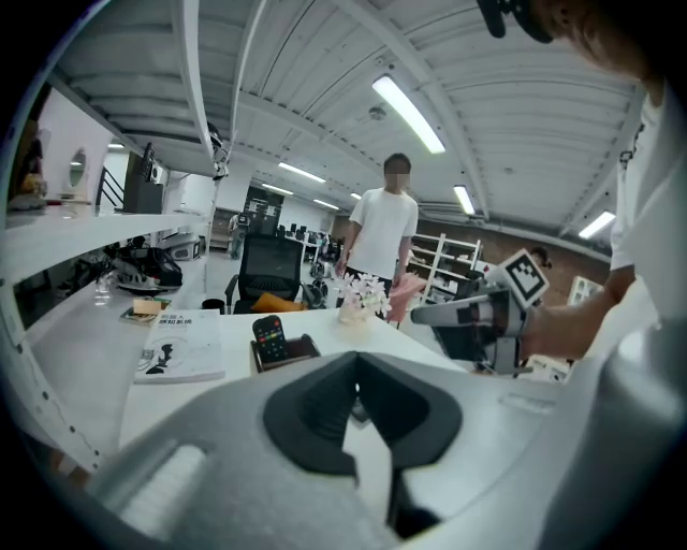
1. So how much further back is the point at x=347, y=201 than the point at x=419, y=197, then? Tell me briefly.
by 1.13 metres
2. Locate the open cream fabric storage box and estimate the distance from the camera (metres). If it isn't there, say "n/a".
n/a
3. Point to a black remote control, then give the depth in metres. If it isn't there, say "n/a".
x=268, y=336, 0.23 metres
